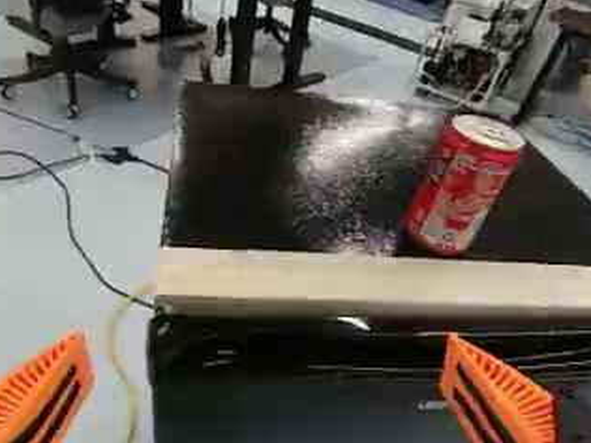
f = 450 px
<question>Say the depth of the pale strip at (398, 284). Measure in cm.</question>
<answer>35.7 cm.</answer>
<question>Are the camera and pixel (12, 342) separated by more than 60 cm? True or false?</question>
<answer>True.</answer>
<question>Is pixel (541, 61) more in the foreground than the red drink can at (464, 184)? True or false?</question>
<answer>False.</answer>
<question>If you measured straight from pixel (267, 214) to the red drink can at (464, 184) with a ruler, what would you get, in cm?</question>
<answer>16.4 cm.</answer>
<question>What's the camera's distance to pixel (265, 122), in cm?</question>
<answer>54.5 cm.</answer>
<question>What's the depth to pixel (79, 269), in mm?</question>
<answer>1313 mm.</answer>
